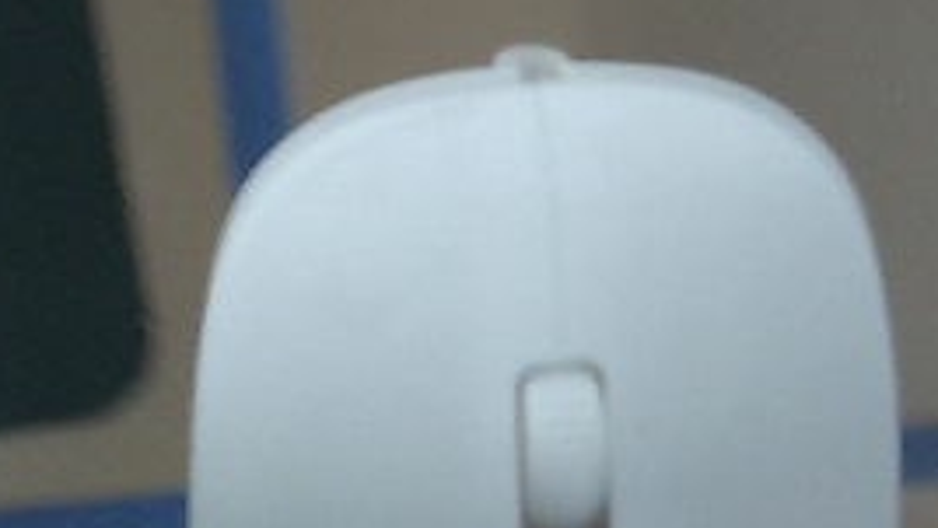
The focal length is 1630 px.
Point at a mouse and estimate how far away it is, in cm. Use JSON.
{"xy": [547, 501], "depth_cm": 12.9}
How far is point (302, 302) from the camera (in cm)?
12.5
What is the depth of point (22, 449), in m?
0.233
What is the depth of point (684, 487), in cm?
13.0
